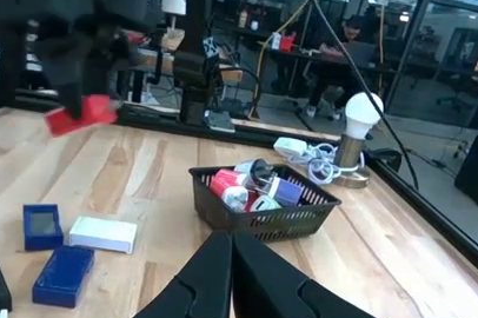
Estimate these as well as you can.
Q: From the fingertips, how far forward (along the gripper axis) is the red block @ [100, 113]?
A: approximately 29.7 cm
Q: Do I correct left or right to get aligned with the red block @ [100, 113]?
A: left
